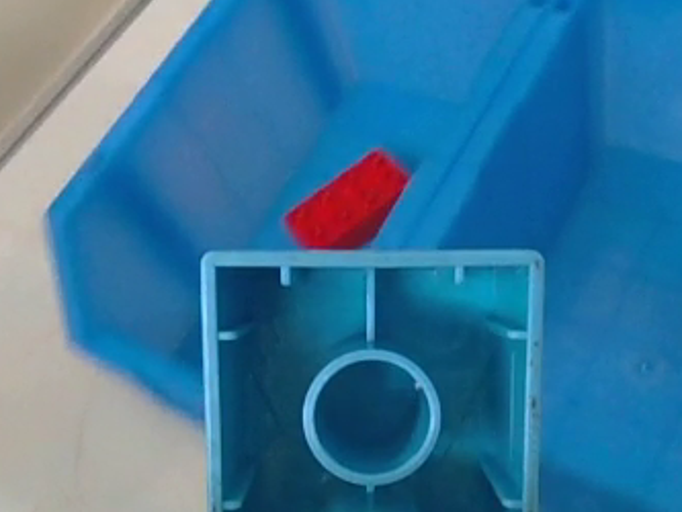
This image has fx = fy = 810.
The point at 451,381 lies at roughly 0.086 m from the camera.
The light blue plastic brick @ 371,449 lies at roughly 0.084 m from the camera.
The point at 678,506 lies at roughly 0.311 m from the camera.
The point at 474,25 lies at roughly 0.396 m from the camera.
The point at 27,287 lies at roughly 0.475 m from the camera.
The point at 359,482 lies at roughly 0.077 m from the camera.
